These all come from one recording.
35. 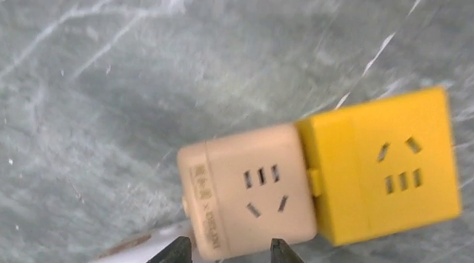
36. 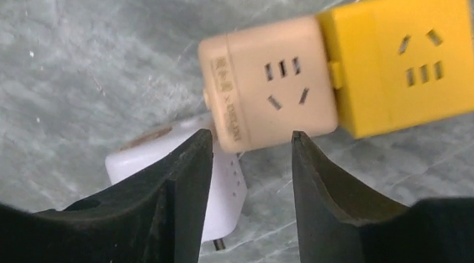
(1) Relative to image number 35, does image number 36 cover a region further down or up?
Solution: down
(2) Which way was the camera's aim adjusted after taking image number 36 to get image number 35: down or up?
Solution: up
